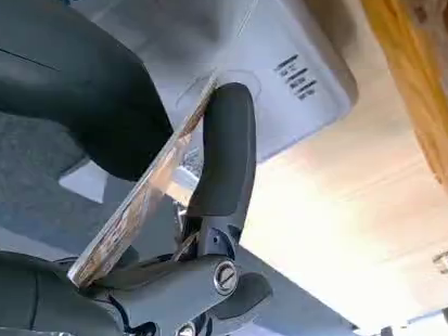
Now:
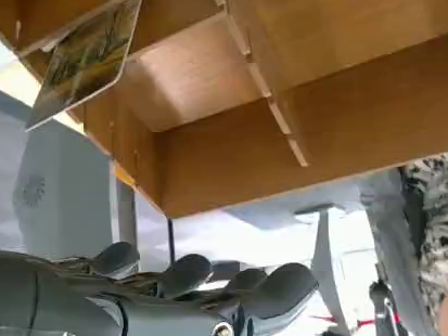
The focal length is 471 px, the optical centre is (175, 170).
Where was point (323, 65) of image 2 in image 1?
out of view
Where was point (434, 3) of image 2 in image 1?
out of view
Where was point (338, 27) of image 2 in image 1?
out of view
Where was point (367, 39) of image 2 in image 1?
out of view
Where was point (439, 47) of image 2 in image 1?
out of view
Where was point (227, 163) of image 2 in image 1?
out of view
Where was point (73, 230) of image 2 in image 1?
out of view
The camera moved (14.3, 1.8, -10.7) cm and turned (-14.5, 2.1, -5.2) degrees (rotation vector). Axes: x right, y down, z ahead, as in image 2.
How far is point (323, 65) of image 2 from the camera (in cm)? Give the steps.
Match in image 1: out of view, so can't triangulate
Depth ≈ 25.7 cm
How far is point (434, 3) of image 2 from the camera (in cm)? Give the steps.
Match in image 1: out of view, so can't triangulate
Depth ≈ 22.5 cm
